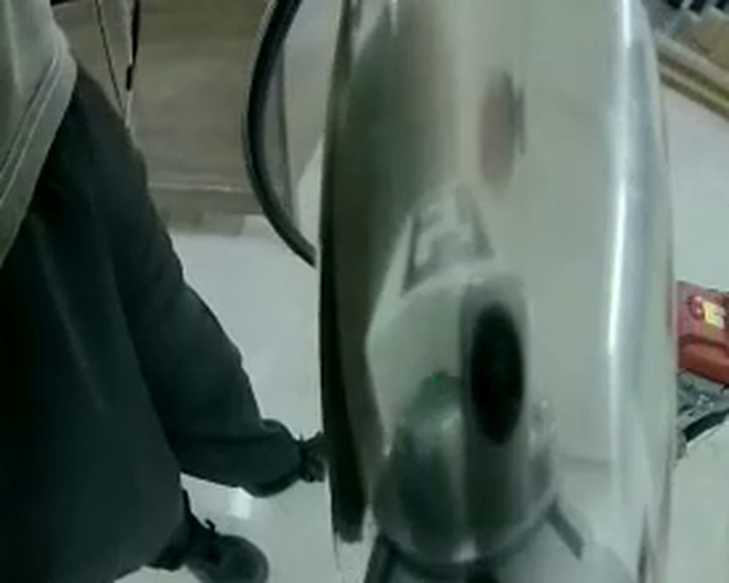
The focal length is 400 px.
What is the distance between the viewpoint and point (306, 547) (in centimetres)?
71.9

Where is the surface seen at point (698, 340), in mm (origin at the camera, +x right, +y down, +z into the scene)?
(615, 56, 584)

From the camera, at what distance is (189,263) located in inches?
46.14

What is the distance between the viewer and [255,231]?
1.249 metres

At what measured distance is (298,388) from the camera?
3.088 ft

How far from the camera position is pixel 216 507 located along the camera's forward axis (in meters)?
0.772

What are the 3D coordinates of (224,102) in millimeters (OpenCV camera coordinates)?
(-301, -392, 883)

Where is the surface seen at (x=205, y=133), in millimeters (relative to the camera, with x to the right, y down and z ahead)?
(-358, -351, 950)

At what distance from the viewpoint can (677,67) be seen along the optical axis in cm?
291.1

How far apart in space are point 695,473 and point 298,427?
42.68 inches

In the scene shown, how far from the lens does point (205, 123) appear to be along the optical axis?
3.048ft

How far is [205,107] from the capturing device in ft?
2.940

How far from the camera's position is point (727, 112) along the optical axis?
9.036 ft
